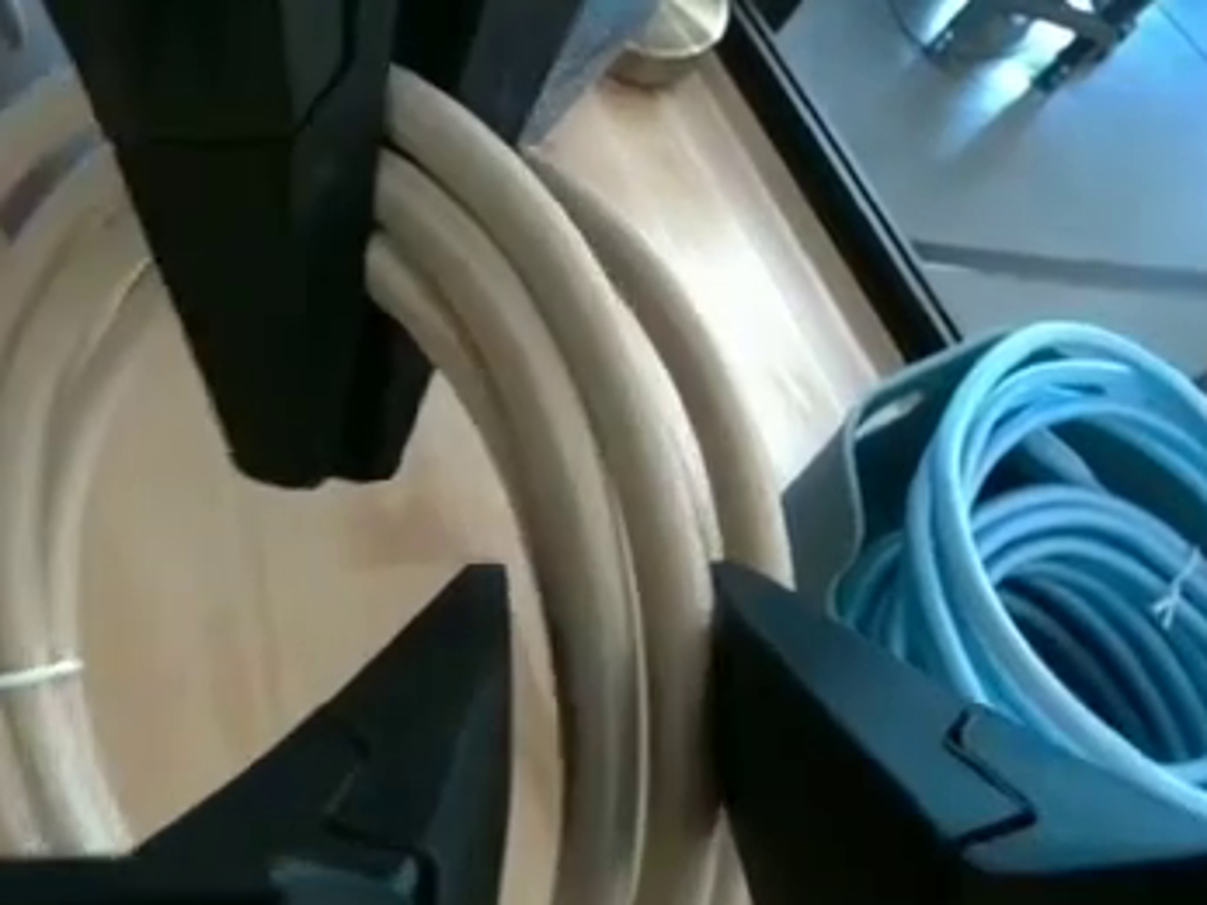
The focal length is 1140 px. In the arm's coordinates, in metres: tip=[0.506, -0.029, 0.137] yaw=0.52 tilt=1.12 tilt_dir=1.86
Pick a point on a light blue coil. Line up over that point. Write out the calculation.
Light blue coil: at (1104, 579)
Spot straight below the gripper: (636, 625)
Offset right in the image ~ 0.223 m
Offset up in the image ~ 0.126 m
Image right, in the arm's axes = (cos(yaw), sin(yaw)) = (cos(0.52), sin(0.52)) = (0.868, 0.497)
Image up, in the arm's axes = (-sin(yaw), cos(yaw)) = (-0.497, 0.868)
Move = offset right * image right + offset up * image up = 0.223 * (0.868, 0.497) + 0.126 * (-0.497, 0.868) = (0.131, 0.220) m
New position = tip + move = (0.506, -0.029) + (0.131, 0.220) = (0.637, 0.191) m
Length of the move = sqrt(0.131**2 + 0.220**2) = 0.256 m
Lined up already (within 0.02 m)? 0.256 >= 0.02, so no
